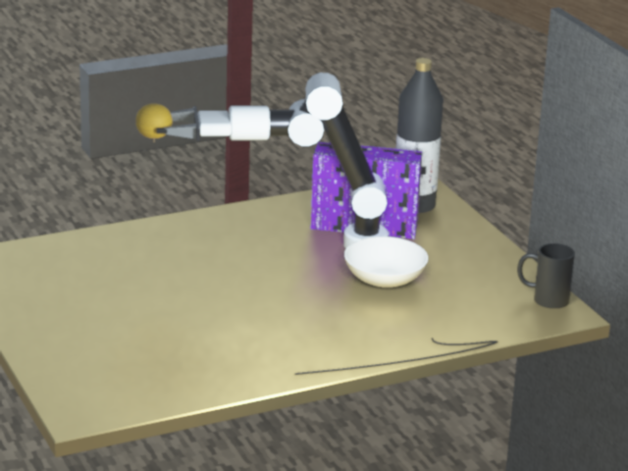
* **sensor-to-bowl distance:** 11.7 ft.
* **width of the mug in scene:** 0.3 ft.
